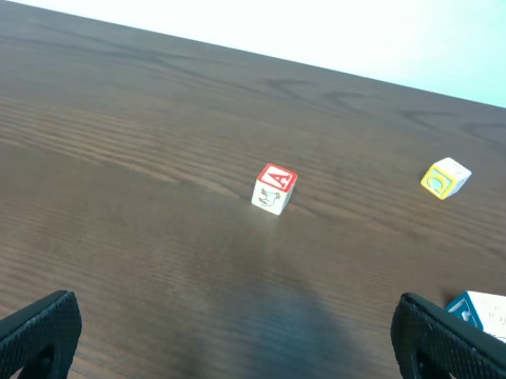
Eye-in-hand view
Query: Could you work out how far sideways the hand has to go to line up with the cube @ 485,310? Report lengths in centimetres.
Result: right: 18.0
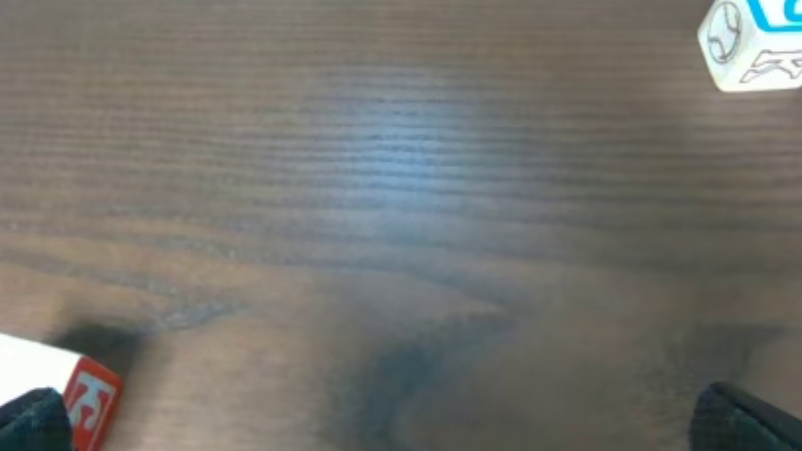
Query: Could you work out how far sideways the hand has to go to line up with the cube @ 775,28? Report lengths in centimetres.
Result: right: 12.6
